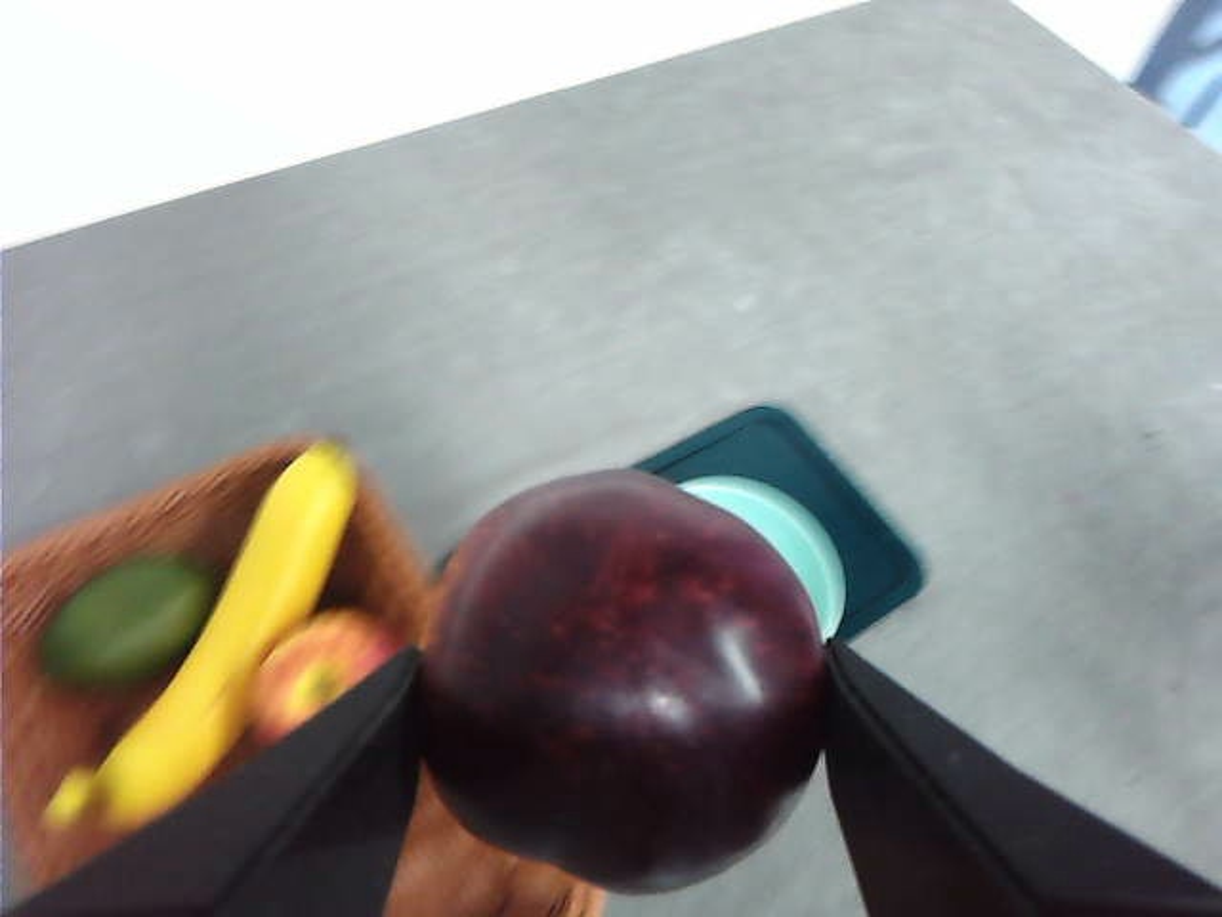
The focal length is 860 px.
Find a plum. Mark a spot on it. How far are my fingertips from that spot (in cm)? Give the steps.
Where the fingertips would meet: at (632, 667), depth ≈ 12.3 cm
Plum: at (629, 673), depth ≈ 9.9 cm
Ahead = object depth - fingertip depth = 9.9 - 12.3 = -2.4 cm
Right of the fingertips ≈ -0.1 cm
Down from the fingertips ≈ -0.5 cm
Distance = √(ahead² + right² + down²) = √((-2.4)² + (-0.1)² + (-0.5)²) = 2.5 cm
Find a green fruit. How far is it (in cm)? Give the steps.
Location: (125, 616)
Opposite edges: (90, 581), (169, 666)
Size in the image = √((169 - 90)² + (666 - 581)²) = 116 px
Real size ≈ 5.4 cm
Depth = focal length × real size / size in the image = 860 × 5.4 / 116 = 40.0 cm
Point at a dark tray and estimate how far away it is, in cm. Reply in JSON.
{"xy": [860, 545], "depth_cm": 54.9}
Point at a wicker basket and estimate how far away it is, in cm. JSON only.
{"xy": [144, 526], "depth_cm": 43.1}
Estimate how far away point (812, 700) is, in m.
0.108
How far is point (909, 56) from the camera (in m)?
0.867
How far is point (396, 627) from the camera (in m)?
0.427
